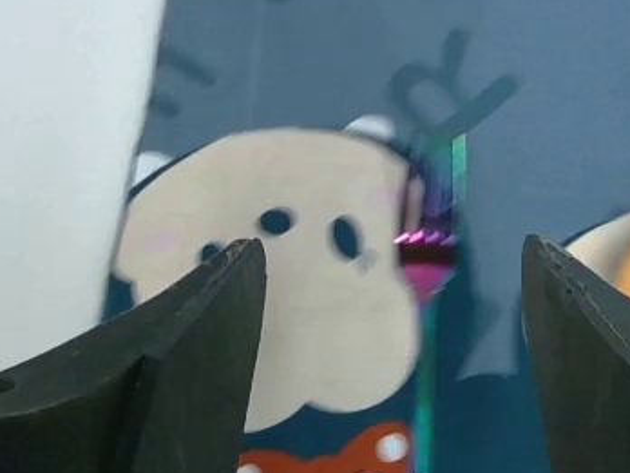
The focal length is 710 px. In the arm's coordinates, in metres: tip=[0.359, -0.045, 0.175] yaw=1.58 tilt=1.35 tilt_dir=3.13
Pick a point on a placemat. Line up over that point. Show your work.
Placemat: at (623, 57)
Going straight down, the gripper lands at: (363, 383)
Offset right in the picture: about 0.123 m
Offset up in the picture: about 0.156 m
Picture right, in the arm's axes = (cos(yaw), sin(yaw)) = (cos(1.58), sin(1.58)) = (-0.009, 1.000)
Picture up, in the arm's axes = (-sin(yaw), cos(yaw)) = (-1.000, -0.009)
Move = offset right * picture right + offset up * picture up = 0.123 * (-0.009, 1.000) + 0.156 * (-1.000, -0.009) = (-0.157, 0.122) m
Target = tip + move = (0.359, -0.045) + (-0.157, 0.122) = (0.202, 0.077) m
Length of the move = sqrt((-0.157)^2 + 0.122^2) = 0.199 m
Already lined up (within 0.02 m)? 0.199 >= 0.02, so no
